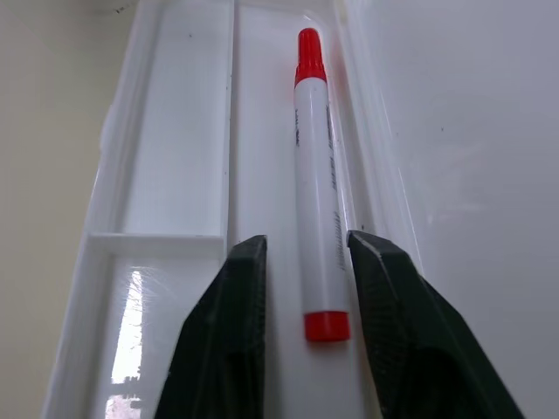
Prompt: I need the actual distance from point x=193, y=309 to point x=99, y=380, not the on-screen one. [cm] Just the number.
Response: 4.7

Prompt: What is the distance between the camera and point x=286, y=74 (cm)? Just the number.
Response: 15.2

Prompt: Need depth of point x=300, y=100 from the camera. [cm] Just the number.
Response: 13.4

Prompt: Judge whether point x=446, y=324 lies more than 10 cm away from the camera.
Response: No.

